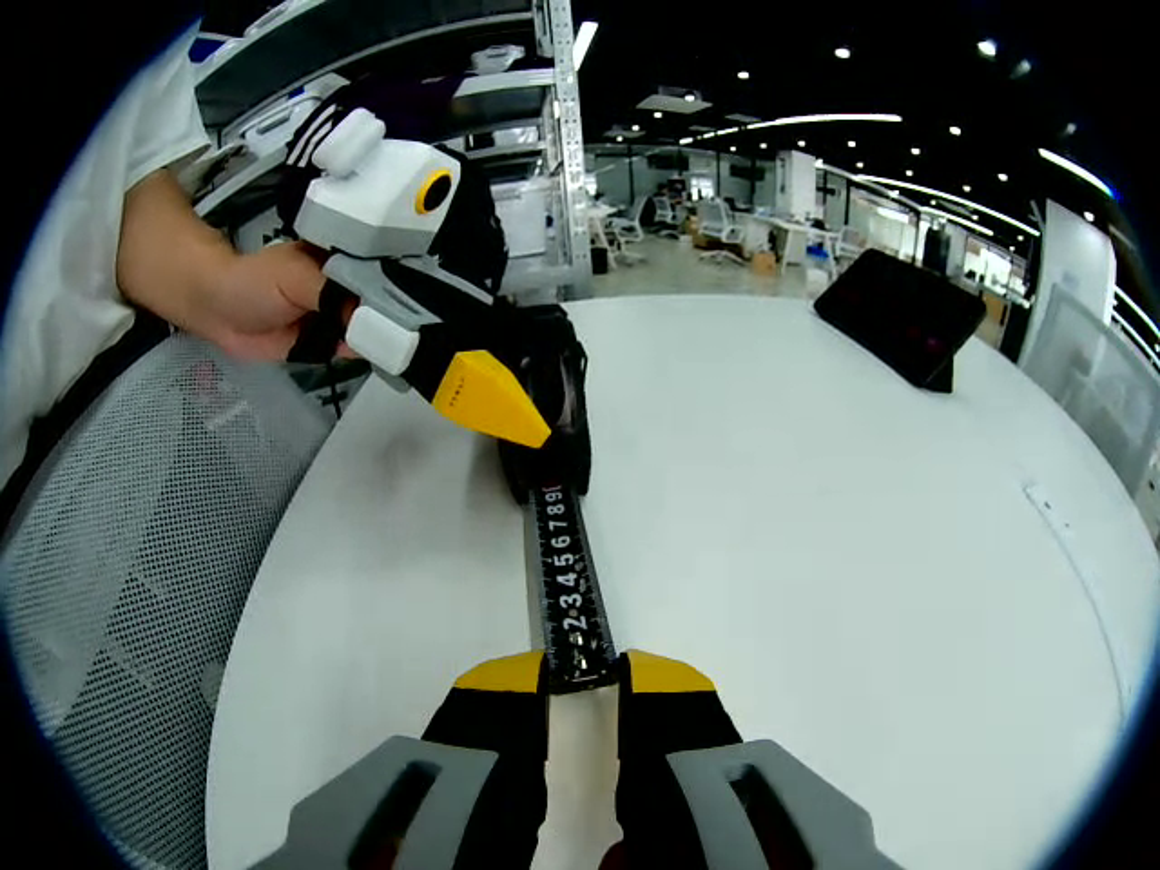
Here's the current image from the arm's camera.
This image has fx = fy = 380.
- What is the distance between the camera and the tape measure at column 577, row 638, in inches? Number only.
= 4.6
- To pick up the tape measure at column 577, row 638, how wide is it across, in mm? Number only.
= 20
